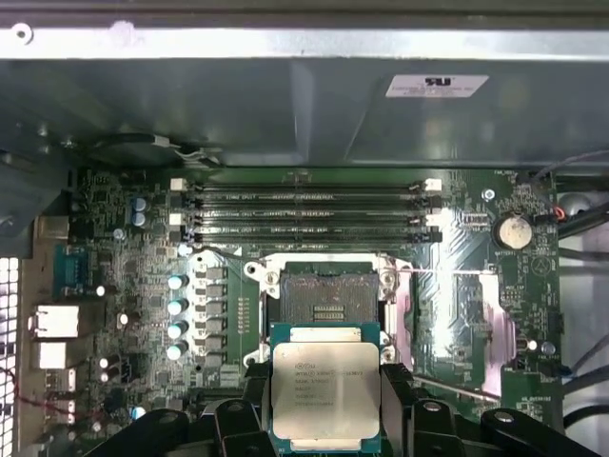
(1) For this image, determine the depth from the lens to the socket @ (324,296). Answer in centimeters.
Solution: 22.8
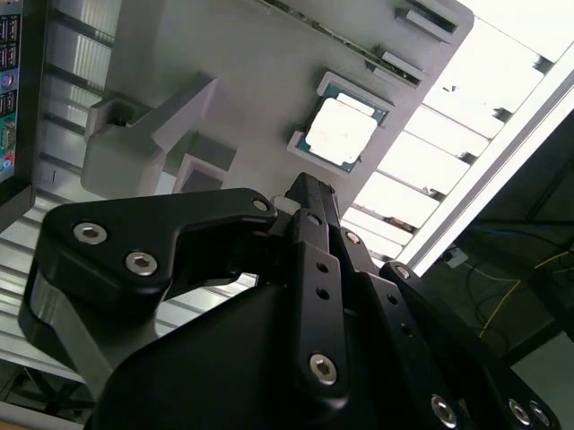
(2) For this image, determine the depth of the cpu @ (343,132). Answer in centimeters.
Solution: 26.0
